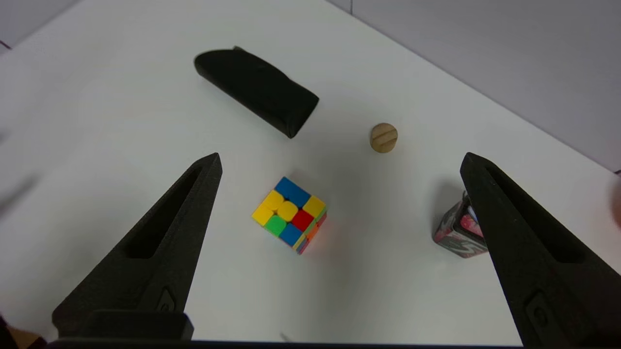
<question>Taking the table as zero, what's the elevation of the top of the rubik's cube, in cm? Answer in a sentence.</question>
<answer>Its top is 5.9cm up.</answer>
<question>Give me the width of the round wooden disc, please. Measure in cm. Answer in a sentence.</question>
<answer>I'd say 3.2cm.</answer>
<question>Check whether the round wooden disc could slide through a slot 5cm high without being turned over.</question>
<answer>Yep</answer>
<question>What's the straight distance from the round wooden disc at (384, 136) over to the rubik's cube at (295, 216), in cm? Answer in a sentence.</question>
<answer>I get 15.8cm.</answer>
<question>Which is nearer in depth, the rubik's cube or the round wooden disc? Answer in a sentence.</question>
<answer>I'd say the rubik's cube.</answer>
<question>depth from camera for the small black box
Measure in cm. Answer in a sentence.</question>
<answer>The camera is 29.0cm from the small black box.</answer>
